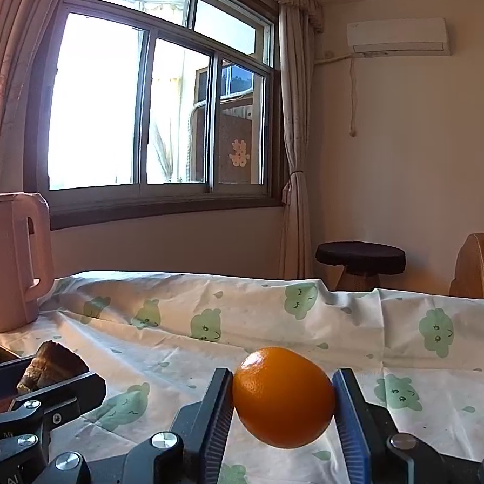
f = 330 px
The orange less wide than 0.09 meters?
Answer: Yes
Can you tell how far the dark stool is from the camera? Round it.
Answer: 1.97 meters
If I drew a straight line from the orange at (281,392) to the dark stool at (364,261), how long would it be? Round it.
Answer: 1.95 meters
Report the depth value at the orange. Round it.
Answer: 0.10 meters
